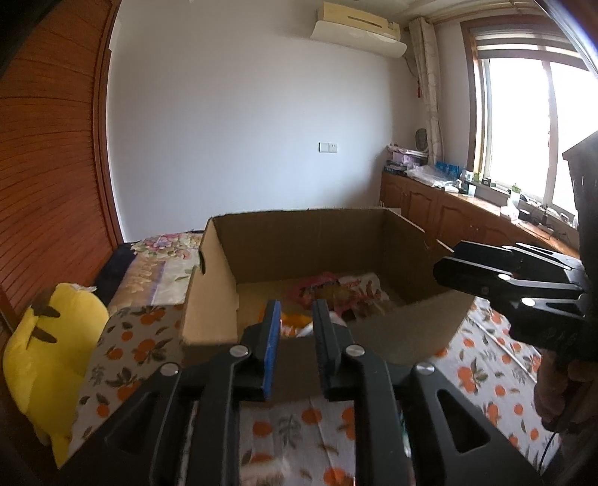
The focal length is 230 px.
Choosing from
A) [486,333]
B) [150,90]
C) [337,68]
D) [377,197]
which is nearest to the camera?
[486,333]

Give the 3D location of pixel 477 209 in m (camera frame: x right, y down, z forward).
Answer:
(1.137, -0.246, 1.104)

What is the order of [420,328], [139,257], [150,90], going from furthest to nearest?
[150,90] > [139,257] > [420,328]

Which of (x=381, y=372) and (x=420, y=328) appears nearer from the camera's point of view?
(x=381, y=372)

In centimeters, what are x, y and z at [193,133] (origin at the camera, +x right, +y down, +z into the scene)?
(-82.6, -91.2, 153.5)

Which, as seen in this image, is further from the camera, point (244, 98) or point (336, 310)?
point (244, 98)

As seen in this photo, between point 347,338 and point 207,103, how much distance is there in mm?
1941

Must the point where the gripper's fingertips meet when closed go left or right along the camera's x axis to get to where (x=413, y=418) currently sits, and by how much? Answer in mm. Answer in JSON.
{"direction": "right", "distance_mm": 36}

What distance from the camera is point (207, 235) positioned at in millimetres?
278

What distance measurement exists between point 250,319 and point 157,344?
14.2 cm

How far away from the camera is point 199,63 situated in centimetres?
125.4

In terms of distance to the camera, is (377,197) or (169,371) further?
(377,197)

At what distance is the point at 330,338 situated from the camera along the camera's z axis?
0.282 ft

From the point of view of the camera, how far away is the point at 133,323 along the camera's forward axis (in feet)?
0.909

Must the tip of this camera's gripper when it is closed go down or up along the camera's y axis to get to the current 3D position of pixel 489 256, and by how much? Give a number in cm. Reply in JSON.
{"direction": "up", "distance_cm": 2.8}

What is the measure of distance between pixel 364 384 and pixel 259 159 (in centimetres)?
191.5

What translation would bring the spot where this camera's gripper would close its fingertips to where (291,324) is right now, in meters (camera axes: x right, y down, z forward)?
(-0.007, 0.063, 0.153)

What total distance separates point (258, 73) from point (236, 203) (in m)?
1.138

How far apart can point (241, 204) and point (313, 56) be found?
4.814 ft

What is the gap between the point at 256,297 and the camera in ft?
1.170

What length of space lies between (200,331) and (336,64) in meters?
2.185

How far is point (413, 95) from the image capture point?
5.767ft

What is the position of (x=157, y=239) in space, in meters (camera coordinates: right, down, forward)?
(-0.733, -0.048, 1.045)

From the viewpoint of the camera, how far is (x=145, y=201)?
166.0cm

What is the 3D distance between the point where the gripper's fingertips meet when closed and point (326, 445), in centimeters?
15.8

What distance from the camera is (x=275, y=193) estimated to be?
195.4 cm

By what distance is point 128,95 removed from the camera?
117.9 cm
